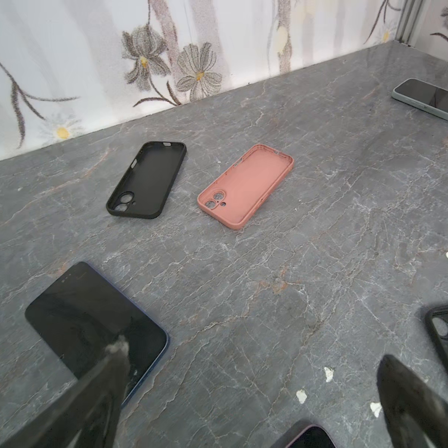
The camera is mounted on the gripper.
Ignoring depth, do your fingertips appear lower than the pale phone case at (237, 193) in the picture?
Yes.
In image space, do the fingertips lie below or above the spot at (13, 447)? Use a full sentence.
The fingertips appear above the spot at (13, 447) in the picture.
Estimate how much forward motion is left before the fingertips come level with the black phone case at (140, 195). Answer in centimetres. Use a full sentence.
Looking down the gripper's axis, the fingertips are behind the black phone case at (140, 195) by 27.3cm.
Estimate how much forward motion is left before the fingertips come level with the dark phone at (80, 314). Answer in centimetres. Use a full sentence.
Looking down the gripper's axis, the fingertips are behind the dark phone at (80, 314) by 12.6cm.
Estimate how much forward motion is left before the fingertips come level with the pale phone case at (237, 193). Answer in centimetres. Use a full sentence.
Looking down the gripper's axis, the fingertips are behind the pale phone case at (237, 193) by 26.5cm.
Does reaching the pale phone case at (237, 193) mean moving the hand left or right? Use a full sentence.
The pale phone case at (237, 193) lies to the gripper's left.
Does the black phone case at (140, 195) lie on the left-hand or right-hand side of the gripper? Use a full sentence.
Compared with the jaws, the black phone case at (140, 195) is off to the left.
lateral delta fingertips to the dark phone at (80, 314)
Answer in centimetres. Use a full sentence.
Seen from the wrist camera, the dark phone at (80, 314) is offset from the fingertips by 17.0cm left.
